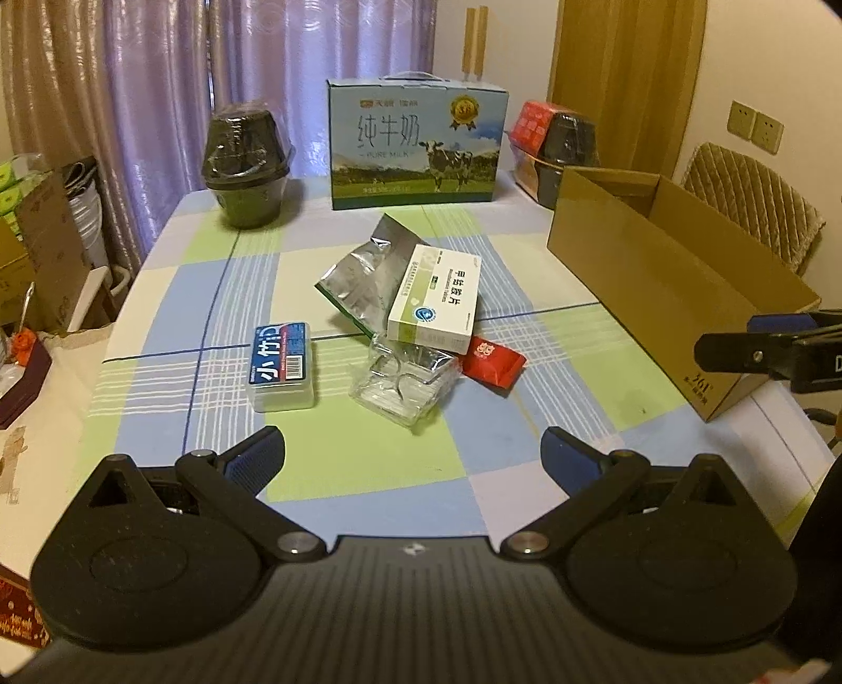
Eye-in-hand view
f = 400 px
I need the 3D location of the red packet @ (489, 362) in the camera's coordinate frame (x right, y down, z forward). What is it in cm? (6.6, 2.3, 34.4)
